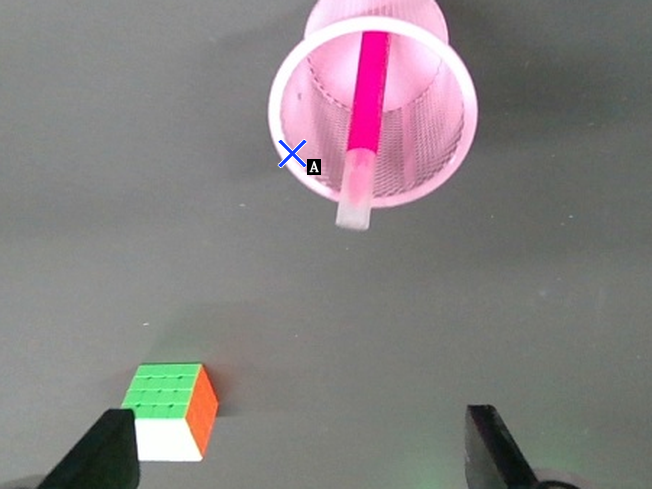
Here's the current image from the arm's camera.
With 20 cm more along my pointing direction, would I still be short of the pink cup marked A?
no
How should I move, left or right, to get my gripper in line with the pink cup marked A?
left
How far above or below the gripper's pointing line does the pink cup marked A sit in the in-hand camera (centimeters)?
up 8.9
